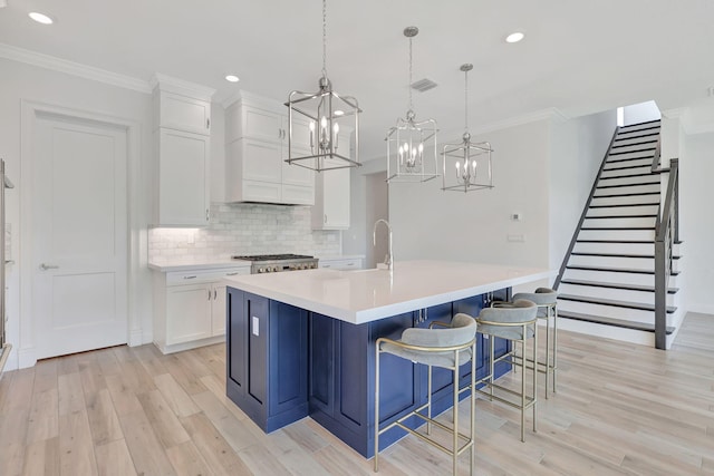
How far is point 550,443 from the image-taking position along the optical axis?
82.7 inches

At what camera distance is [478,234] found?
5.38 m

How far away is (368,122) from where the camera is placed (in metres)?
5.19

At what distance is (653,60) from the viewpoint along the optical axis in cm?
329

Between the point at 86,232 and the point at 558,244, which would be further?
the point at 558,244

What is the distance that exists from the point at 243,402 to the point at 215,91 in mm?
3323

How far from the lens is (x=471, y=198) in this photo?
5449mm

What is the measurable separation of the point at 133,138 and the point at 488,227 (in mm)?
4602

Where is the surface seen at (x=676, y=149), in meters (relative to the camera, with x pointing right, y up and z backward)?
(4.17, 1.15, -4.70)

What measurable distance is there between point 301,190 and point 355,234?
129 inches

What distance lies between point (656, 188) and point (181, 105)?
6903 mm

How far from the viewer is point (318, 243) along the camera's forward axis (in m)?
5.52

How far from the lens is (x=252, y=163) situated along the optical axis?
169 inches

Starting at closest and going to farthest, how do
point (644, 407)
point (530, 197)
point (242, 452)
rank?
1. point (242, 452)
2. point (644, 407)
3. point (530, 197)

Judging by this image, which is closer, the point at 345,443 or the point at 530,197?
the point at 345,443

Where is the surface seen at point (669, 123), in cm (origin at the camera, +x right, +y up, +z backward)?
(409, 150, -471)

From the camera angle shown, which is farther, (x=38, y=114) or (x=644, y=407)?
(x=38, y=114)

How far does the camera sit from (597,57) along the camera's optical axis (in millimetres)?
3246

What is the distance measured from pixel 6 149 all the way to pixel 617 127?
9731mm

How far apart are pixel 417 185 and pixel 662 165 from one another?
3.37 m

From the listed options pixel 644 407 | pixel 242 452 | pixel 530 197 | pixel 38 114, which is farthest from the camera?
pixel 530 197

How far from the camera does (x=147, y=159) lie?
388 cm

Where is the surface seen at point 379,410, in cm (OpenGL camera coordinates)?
(13, -98, -205)
